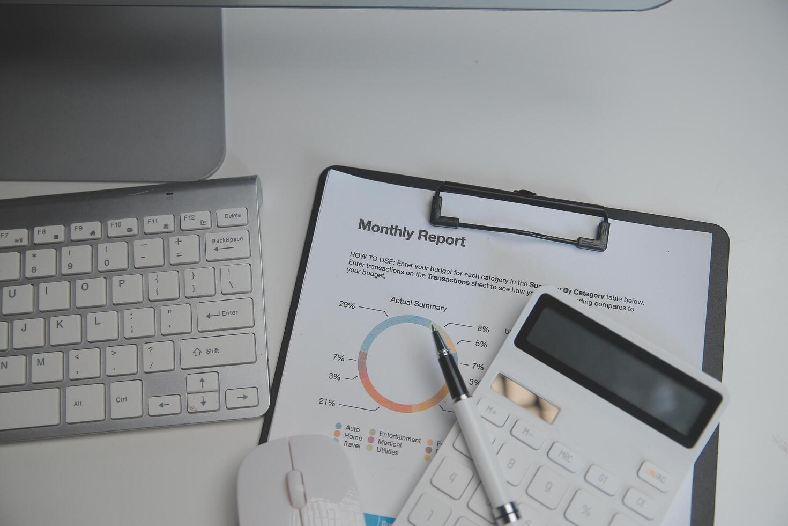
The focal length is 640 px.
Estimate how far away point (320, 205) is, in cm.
35.6
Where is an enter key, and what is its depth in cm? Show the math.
Location: (224, 314)
Opposite edges: (197, 318), (252, 312)
Span in the image = √((252 − 197)² + (318 − 312)²) = 55 px
Actual span ≈ 2.9 cm
Depth = focal length × actual span / span in the image = 640 × 2.9 / 55 = 33.7 cm
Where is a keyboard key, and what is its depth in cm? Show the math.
Location: (217, 351)
Opposite edges: (180, 354), (256, 348)
Span in the image = √((256 − 180)² + (354 − 348)²) = 76 px
Actual span ≈ 3.9 cm
Depth = focal length × actual span / span in the image = 640 × 3.9 / 76 = 32.8 cm
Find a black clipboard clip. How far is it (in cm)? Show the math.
Location: (522, 199)
Opposite edges: (432, 198), (609, 228)
Span in the image = √((609 − 432)² + (228 − 198)²) = 180 px
Actual span ≈ 9.8 cm
Depth = focal length × actual span / span in the image = 640 × 9.8 / 180 = 34.8 cm
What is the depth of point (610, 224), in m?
0.351
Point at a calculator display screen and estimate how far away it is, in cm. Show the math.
Location: (618, 370)
Opposite edges: (529, 318), (707, 422)
Span in the image = √((707 − 529)² + (422 − 318)²) = 206 px
Actual span ≈ 10.2 cm
Depth = focal length × actual span / span in the image = 640 × 10.2 / 206 = 31.7 cm
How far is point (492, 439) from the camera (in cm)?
31.5
